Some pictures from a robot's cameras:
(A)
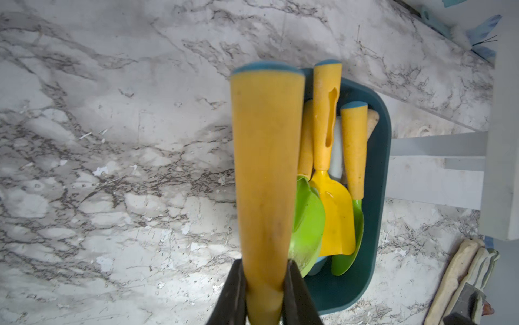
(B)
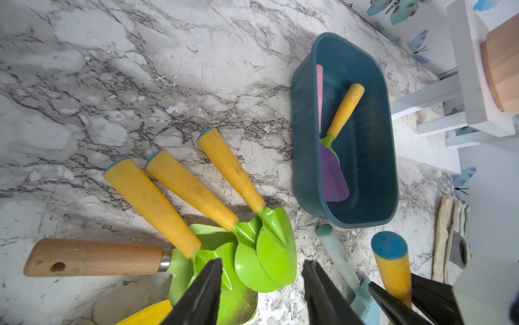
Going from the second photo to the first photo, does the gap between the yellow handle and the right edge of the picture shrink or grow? shrink
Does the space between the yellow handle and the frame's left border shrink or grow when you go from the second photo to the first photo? grow
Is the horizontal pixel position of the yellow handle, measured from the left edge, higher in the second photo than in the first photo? no
